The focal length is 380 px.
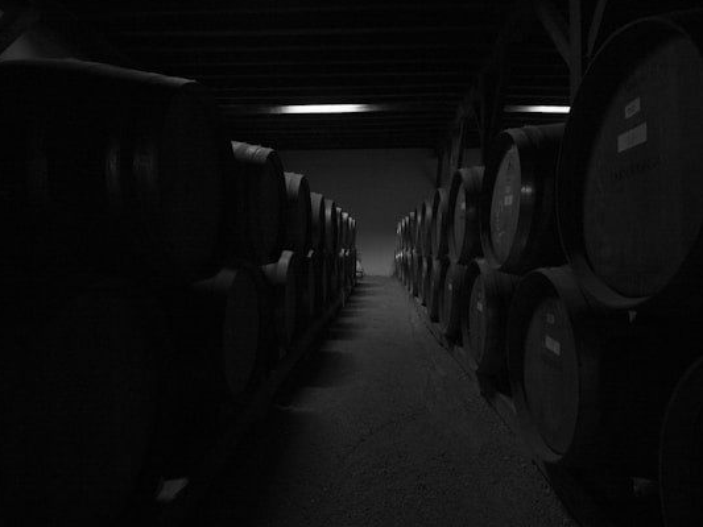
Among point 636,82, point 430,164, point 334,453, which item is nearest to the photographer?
point 636,82

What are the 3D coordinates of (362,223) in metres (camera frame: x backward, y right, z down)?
(-13.25, 0.38, -1.40)

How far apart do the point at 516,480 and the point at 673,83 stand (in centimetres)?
162

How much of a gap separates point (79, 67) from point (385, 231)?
1224cm

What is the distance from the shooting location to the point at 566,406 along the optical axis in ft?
4.44

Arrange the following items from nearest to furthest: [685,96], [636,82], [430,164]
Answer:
[685,96], [636,82], [430,164]

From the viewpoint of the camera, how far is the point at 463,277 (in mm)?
2899

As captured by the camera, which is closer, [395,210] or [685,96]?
[685,96]

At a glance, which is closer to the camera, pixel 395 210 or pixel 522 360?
pixel 522 360

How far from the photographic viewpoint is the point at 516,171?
194 cm

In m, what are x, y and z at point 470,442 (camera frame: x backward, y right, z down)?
(-2.03, 0.64, 0.96)

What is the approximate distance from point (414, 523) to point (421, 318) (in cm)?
402

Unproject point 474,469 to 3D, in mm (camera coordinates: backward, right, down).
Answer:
(-1784, 582, 975)

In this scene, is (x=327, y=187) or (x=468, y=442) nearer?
(x=468, y=442)

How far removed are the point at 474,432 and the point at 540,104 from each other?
8186 mm

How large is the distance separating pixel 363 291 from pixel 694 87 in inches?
327

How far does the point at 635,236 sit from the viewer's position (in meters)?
1.00

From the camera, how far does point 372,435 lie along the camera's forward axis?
2157mm

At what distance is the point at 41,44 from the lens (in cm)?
487

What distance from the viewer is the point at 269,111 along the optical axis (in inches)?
305

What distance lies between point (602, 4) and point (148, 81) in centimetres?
179

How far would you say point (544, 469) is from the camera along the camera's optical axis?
5.10 ft

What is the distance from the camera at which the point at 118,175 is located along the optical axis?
1130 millimetres
